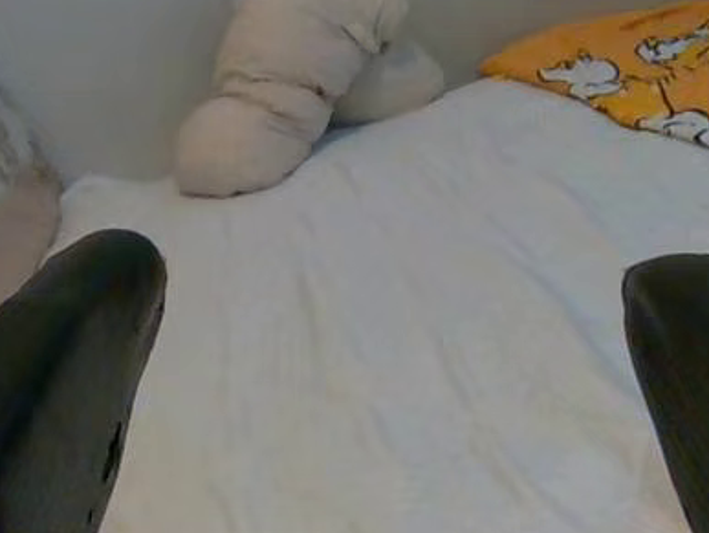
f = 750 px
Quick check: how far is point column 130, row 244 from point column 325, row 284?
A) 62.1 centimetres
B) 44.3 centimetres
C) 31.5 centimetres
A
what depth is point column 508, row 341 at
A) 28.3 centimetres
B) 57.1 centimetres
B
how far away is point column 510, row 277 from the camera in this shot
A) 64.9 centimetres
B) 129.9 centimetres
A
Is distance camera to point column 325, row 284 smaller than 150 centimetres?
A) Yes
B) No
A
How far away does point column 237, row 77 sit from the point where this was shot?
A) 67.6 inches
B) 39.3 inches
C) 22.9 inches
B
